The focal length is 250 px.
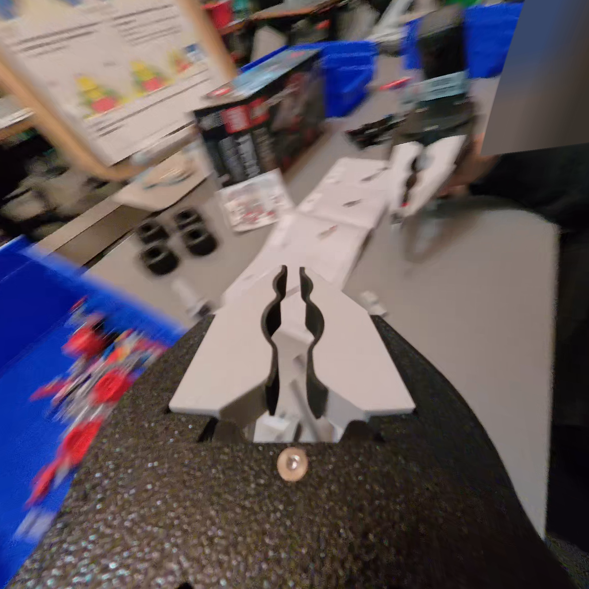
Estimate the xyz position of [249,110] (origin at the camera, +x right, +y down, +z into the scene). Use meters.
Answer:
(-0.067, -0.274, 0.369)

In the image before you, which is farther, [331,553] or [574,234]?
[574,234]

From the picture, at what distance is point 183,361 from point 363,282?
25.9 cm

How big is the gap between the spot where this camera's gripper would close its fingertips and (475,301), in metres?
0.228

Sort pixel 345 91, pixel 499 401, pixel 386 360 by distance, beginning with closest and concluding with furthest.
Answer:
pixel 386 360
pixel 499 401
pixel 345 91

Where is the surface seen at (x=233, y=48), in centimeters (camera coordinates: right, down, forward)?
(-69.0, -279.2, 279.9)

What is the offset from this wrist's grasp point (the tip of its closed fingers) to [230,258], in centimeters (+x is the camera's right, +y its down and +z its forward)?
(-9.5, -3.9, 21.2)

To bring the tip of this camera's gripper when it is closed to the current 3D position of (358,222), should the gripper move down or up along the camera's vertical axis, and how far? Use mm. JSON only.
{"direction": "up", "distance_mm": 92}

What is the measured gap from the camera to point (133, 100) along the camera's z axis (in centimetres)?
37.3

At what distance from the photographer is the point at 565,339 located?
0.247m

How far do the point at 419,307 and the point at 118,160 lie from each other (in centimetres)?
45.5

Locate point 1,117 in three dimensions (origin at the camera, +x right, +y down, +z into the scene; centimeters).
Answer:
(-131.5, -79.3, 111.0)

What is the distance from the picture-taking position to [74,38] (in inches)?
12.87

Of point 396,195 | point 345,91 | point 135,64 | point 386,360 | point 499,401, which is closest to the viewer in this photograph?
point 386,360

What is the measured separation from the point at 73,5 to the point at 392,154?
461 millimetres

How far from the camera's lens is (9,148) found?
1158mm

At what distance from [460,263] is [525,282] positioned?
0.065m

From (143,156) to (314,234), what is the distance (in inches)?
11.28

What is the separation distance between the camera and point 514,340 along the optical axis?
238 mm

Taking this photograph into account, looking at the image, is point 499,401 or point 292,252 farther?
point 292,252

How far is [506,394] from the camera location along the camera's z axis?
8.34 inches

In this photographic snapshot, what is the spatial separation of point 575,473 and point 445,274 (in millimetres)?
205

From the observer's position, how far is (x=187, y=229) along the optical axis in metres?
0.379

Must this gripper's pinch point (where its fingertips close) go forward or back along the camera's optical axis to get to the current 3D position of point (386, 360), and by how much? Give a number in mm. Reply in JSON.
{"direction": "back", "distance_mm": 75}

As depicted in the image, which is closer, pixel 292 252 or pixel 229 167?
pixel 292 252

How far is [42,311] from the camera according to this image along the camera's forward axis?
31.7cm

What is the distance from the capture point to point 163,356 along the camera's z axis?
79 millimetres
